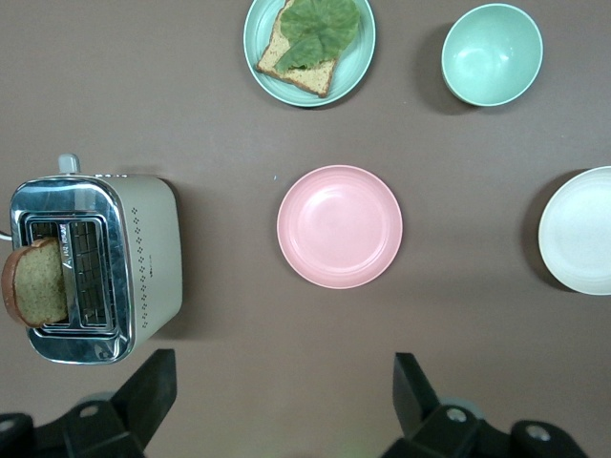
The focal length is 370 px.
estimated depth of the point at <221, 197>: 24.4 inches
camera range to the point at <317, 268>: 24.3 inches
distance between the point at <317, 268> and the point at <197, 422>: 14.7 inches
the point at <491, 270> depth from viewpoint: 23.6 inches
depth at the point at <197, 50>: 23.1 inches
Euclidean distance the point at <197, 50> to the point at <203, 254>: 13.1 inches
